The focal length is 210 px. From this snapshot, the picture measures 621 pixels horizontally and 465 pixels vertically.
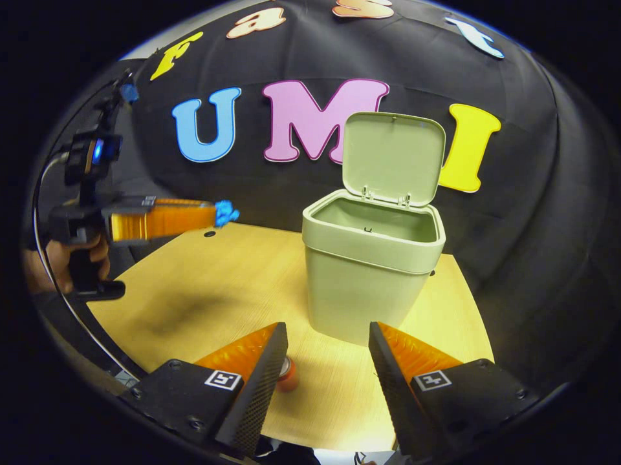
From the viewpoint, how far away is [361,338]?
331 millimetres

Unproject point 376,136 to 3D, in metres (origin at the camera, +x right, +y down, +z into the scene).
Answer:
(0.120, -0.209, 0.342)

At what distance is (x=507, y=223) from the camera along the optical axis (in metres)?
0.465

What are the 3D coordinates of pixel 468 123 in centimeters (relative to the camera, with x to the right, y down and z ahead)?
(40.1, -33.8, 34.9)

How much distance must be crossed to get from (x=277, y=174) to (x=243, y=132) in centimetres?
20.6

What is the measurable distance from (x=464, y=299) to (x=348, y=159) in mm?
520

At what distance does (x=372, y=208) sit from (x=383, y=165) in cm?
10.5

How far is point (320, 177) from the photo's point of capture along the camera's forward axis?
62.5 cm

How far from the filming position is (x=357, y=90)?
1.366 ft

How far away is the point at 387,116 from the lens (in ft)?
1.005

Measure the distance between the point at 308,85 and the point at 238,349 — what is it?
0.646m

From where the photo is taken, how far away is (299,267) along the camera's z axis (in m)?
0.615

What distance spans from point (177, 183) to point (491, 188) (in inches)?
48.38

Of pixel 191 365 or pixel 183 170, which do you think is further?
pixel 183 170

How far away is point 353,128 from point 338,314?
15.48 inches

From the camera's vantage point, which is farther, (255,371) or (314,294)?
(314,294)

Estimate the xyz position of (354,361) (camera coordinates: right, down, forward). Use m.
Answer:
(0.076, 0.273, 0.309)

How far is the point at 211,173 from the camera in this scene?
2.384ft

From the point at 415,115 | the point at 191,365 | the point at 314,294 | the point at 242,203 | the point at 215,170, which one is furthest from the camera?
the point at 242,203

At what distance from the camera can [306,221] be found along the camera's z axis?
0.920ft

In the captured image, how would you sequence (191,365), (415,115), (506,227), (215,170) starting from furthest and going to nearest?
1. (215,170)
2. (506,227)
3. (415,115)
4. (191,365)

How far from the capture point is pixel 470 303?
16.20 inches

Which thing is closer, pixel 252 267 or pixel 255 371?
pixel 255 371
